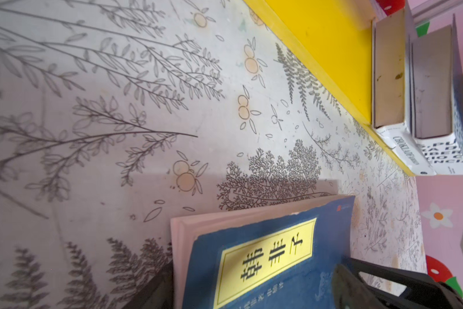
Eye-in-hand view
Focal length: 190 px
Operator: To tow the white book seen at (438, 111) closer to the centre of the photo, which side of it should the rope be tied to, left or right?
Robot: Left
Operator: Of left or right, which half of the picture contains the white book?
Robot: Right
